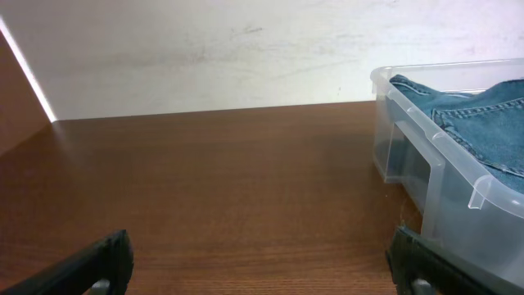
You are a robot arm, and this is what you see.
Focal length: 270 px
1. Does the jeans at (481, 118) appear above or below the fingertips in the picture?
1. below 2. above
2.
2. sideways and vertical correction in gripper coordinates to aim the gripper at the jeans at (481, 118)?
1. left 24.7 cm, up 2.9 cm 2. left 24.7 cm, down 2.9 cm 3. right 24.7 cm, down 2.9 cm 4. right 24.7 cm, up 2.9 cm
3.
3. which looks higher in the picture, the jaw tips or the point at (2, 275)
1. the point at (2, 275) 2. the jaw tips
2.
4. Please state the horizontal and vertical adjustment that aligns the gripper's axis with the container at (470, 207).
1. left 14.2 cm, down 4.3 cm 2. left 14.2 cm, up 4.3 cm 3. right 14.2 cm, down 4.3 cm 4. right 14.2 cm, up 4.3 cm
3.
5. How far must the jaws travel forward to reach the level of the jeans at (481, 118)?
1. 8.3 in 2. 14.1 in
1.
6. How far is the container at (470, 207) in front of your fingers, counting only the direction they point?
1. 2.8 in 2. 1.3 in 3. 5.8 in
1.
